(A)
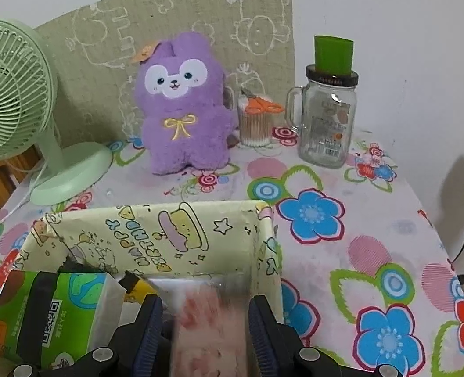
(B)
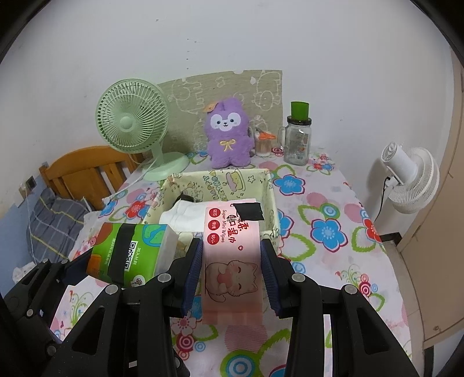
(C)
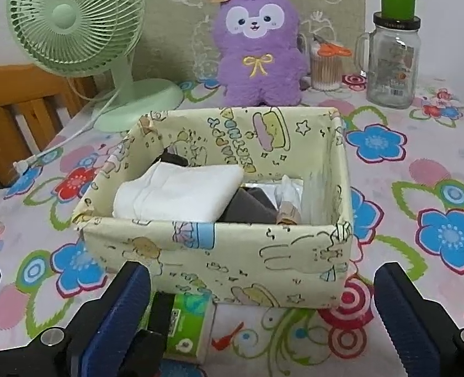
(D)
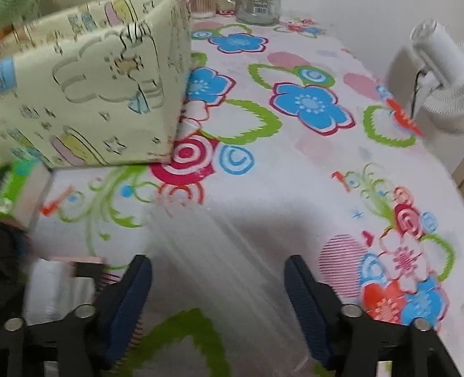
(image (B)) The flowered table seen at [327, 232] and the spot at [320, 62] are 53.1 cm apart.
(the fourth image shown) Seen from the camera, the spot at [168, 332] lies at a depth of 10.7 cm.
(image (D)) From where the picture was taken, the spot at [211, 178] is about 16.5 cm away.
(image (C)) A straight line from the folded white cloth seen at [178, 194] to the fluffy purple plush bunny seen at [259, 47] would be 31.9 cm long.
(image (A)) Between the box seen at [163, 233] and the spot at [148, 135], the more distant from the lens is the spot at [148, 135].
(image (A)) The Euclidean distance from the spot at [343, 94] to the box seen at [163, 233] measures 28.1 cm.
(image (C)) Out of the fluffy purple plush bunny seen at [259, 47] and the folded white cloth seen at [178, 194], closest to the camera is the folded white cloth.
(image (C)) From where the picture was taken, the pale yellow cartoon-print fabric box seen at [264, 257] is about 20.9 cm away.
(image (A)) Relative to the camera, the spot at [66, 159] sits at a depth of 42.8 cm.
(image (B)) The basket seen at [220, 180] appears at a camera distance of 33.6 cm.
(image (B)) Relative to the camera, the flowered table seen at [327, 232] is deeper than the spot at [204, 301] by 20.6 cm.
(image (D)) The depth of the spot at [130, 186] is 16.1 cm.
